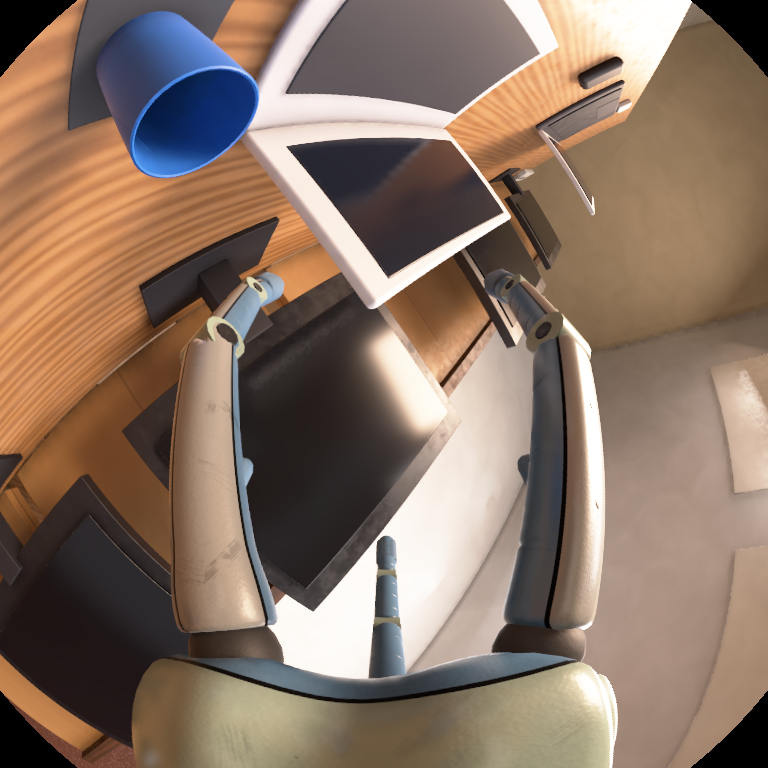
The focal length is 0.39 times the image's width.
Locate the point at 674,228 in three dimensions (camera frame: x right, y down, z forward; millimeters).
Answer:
(2942, -1575, 1646)

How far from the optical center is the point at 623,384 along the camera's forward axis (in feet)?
7.789

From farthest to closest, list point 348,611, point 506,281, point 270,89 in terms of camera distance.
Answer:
point 348,611, point 270,89, point 506,281

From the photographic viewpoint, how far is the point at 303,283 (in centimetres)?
71.1

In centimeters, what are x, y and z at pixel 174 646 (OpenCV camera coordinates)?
(-35.2, 44.1, 26.3)

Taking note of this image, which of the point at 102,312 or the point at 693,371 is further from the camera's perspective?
the point at 693,371

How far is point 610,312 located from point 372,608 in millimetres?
3748

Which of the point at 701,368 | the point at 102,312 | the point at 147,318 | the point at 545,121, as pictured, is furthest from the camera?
the point at 701,368

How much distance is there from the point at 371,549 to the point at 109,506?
139.3 centimetres

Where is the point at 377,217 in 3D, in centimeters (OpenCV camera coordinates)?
(-0.6, -15.9, 25.2)

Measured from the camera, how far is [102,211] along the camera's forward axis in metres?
0.144

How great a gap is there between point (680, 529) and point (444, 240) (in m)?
2.189

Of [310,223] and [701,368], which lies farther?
[701,368]

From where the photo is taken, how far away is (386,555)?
181 millimetres

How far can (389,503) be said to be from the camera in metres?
0.546

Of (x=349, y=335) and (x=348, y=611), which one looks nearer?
(x=349, y=335)

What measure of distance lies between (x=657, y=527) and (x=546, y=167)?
3.371 m

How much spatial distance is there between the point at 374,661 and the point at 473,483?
6.854 feet

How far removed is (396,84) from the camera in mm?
217

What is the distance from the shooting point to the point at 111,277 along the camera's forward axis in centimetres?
23.0

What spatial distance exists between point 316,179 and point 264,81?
0.110 meters

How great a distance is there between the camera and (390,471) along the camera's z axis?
1.809ft

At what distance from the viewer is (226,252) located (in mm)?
405
